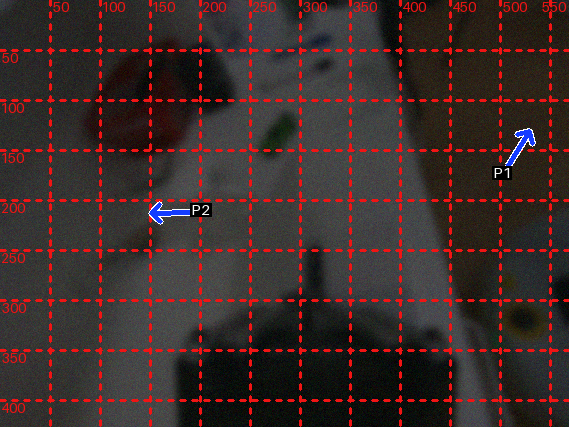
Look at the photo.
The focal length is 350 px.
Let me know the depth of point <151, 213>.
approx. 0.621 m

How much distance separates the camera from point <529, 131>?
approx. 1.339 m

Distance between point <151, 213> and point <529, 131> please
approx. 1.417 m

